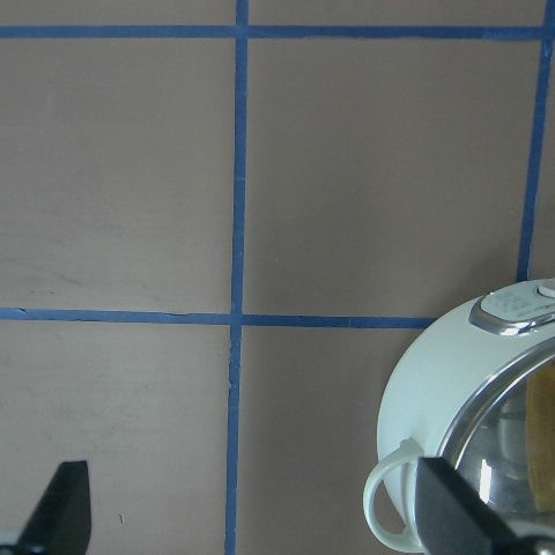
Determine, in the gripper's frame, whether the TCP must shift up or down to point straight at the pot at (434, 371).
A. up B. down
B. down
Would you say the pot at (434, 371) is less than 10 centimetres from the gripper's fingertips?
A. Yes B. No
B. No
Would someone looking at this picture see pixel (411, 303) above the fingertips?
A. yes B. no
A. yes
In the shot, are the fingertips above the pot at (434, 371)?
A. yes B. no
B. no
